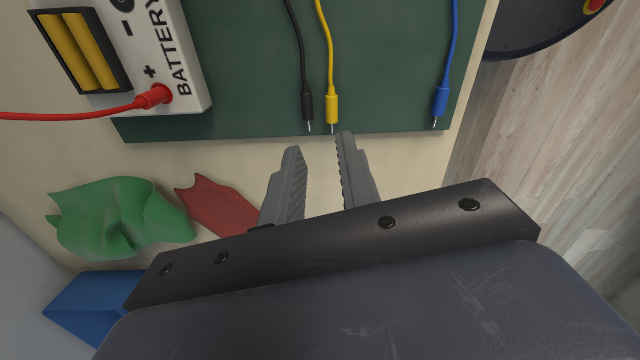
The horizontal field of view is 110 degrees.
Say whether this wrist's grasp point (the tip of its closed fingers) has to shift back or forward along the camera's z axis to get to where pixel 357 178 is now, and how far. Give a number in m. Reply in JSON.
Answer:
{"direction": "back", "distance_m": 0.055}

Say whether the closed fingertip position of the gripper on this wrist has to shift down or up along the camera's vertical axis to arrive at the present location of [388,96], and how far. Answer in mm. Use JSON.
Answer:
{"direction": "up", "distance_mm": 63}

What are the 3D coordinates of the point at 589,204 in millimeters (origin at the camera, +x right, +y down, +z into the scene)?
(1543, 140, 1297)

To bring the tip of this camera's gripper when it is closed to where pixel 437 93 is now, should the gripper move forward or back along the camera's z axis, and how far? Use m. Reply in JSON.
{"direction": "forward", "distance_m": 0.058}

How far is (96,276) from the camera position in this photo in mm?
392

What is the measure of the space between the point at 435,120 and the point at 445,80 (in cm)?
3.8

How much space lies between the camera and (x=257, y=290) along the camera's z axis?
0.06 meters

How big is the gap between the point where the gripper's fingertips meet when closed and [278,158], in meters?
0.13

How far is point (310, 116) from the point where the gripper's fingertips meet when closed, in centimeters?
8.2

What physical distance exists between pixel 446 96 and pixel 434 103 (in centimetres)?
1.1

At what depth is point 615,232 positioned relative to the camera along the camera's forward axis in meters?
1.43

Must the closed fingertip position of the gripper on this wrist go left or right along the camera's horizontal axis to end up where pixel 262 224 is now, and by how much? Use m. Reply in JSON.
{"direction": "left", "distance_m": 0.025}

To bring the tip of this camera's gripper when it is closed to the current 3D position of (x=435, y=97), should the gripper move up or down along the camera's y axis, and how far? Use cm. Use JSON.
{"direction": "up", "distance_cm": 5.9}

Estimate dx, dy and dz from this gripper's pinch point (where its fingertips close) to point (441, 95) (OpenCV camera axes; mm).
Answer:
(113, -59, 57)

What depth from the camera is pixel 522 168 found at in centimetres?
116.5

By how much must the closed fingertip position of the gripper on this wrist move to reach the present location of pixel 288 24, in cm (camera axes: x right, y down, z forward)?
(-2.7, -11.1, 3.6)

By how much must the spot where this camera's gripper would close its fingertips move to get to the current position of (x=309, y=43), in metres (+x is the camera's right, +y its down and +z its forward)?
(-0.010, -0.100, 0.044)

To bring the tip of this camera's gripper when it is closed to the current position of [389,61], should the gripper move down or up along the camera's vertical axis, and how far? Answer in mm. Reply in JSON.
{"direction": "up", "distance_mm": 88}

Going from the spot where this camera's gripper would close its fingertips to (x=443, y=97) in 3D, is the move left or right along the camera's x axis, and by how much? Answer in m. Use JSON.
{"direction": "right", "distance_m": 0.115}
